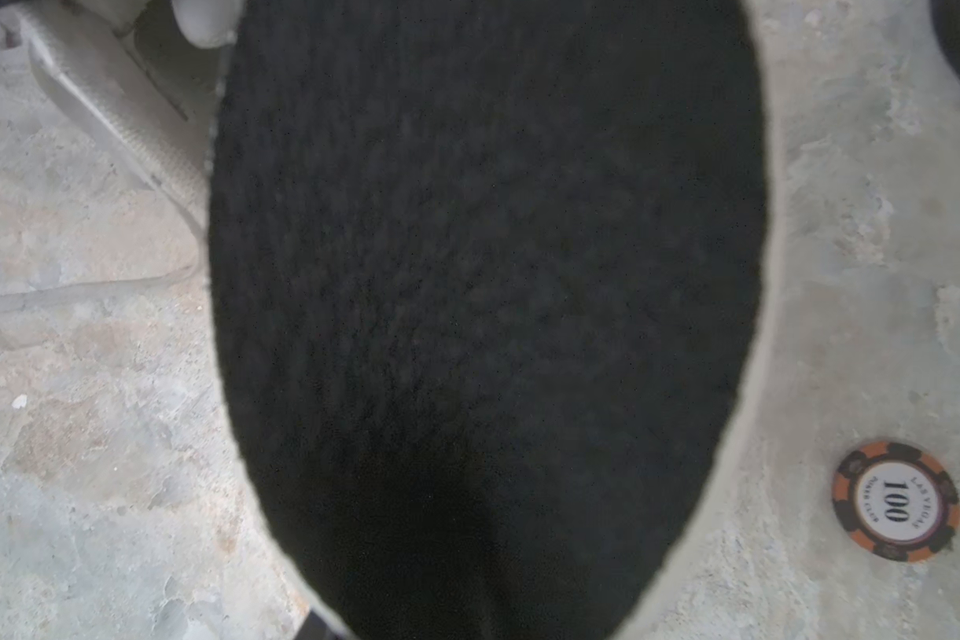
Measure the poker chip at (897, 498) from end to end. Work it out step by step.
Physical size: about 4.0 cm
Edges: (872, 552), (920, 450)
Size in the image = sqrt((920 - 872)^2 + (552 - 450)^2) = 113 px
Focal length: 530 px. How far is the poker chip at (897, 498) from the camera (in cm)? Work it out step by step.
Depth = focal length * physical size / size in the image = 530 * 4.0 / 113 = 18.8 cm
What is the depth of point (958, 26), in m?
0.207
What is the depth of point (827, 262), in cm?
21.4
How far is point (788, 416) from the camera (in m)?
0.210
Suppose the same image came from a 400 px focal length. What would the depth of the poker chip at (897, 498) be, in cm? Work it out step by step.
Depth = focal length * physical size / size in the image = 400 * 4.0 / 113 = 14.2 cm
